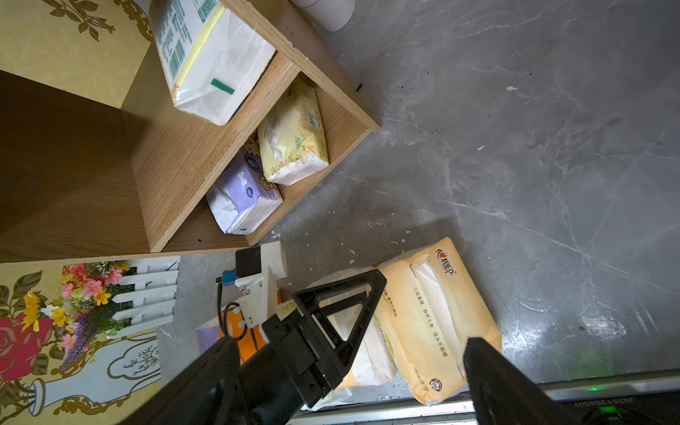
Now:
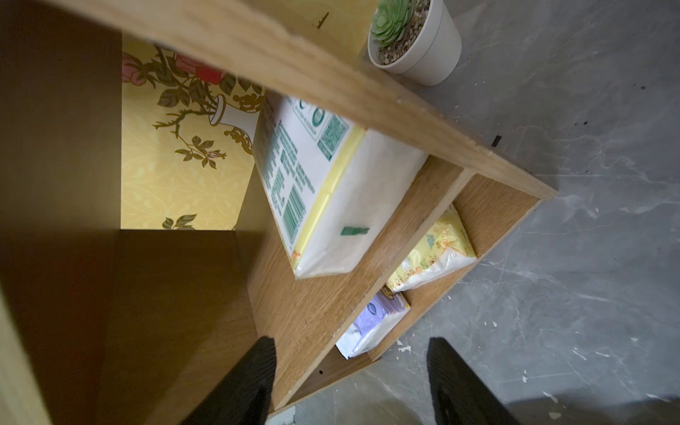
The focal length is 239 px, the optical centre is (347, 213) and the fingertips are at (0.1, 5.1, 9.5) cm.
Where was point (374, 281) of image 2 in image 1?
[237, 134]
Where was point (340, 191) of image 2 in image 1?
[209, 46]
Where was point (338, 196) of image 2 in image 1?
[208, 50]
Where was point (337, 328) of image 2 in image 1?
[209, 172]
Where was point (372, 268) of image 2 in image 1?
[237, 126]
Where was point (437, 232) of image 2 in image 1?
[303, 136]
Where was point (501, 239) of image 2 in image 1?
[345, 153]
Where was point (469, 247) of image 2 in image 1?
[324, 154]
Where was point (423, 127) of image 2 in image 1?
[252, 15]
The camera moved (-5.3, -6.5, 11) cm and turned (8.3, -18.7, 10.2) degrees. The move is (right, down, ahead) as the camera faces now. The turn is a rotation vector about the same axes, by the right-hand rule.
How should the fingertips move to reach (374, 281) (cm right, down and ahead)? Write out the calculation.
Same point in image 1: (237, 134)
Lens distortion: small, but non-square pixels can throw off triangulation
Depth by eye ≈ 16.2 cm
Right of the camera ≈ 1.9 cm
Down from the camera ≈ 4.3 cm
From the fingertips = (right, down, depth) - fingertips = (1.9, 4.3, 16.2) - (0.1, 5.1, 9.5) = (1.8, -0.8, 6.7) cm
Between the fingers? no
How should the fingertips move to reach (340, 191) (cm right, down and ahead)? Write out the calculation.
Same point in image 1: (209, 46)
Lens distortion: small, but non-square pixels can throw off triangulation
Depth by eye ≈ 11.4 cm
Right of the camera = (x - centre x) * depth / focal length = (340 - 347) * 11.4 / 239 = -0.3 cm
Down from the camera = (y - centre y) * depth / focal length = (191 - 213) * 11.4 / 239 = -1.0 cm
From the fingertips = (right, down, depth) - fingertips = (-0.3, -1.0, 11.4) - (0.1, 5.1, 9.5) = (-0.4, -6.1, 1.9) cm
Between the fingers? no
